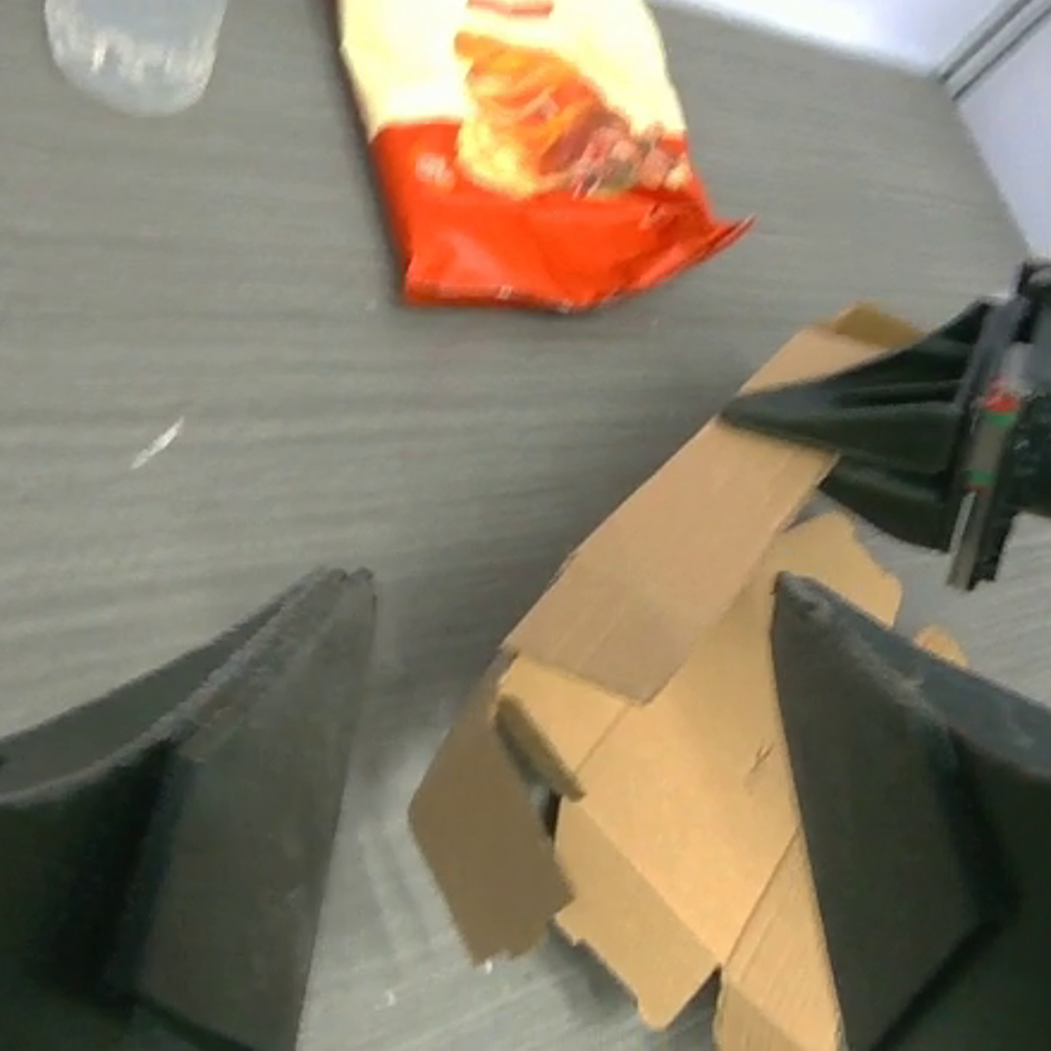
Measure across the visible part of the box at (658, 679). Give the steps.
True size ≈ 17.8 cm
Edge pixels: (618, 977), (691, 440)
Size in the image = sqrt((691 - 618)^2 + (977 - 440)^2) = 542 px
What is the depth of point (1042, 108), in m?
0.789
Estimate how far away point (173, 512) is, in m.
0.325
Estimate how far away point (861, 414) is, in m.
0.302
